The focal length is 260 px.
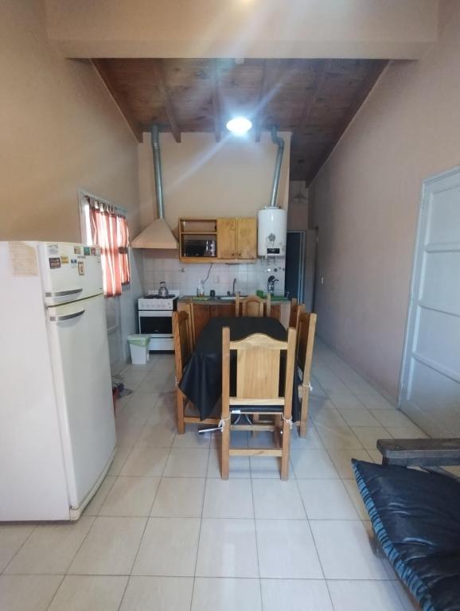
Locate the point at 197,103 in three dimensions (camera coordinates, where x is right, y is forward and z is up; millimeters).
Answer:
(-411, 3375, 2574)

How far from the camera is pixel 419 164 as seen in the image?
222 centimetres

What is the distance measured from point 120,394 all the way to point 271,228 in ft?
9.23

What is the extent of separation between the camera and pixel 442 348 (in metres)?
2.01

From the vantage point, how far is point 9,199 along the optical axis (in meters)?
1.64

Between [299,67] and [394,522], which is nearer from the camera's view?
[394,522]

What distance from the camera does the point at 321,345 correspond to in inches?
170

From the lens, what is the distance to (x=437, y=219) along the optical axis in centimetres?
205

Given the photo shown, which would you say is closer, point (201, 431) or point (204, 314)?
point (201, 431)

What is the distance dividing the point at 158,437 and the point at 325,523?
1.30 m

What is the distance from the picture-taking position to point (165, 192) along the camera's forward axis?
4.06 m

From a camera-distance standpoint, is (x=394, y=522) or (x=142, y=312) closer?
(x=394, y=522)

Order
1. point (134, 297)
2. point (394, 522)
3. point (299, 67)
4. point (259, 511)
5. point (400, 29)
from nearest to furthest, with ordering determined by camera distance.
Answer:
1. point (394, 522)
2. point (259, 511)
3. point (400, 29)
4. point (299, 67)
5. point (134, 297)

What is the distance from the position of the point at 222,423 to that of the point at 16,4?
2995 millimetres

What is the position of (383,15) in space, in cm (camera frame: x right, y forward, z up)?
(117, 202, 222)

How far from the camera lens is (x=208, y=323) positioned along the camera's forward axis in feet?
8.69

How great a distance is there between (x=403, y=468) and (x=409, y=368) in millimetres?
1332

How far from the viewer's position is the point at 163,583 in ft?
3.85

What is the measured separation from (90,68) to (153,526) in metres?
3.84

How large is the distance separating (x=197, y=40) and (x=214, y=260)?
231 cm

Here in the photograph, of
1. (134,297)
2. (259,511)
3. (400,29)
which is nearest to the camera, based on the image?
(259,511)

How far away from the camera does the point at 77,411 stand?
1417 millimetres

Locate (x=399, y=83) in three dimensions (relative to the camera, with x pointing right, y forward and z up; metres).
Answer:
(1.57, 2.45, 2.06)
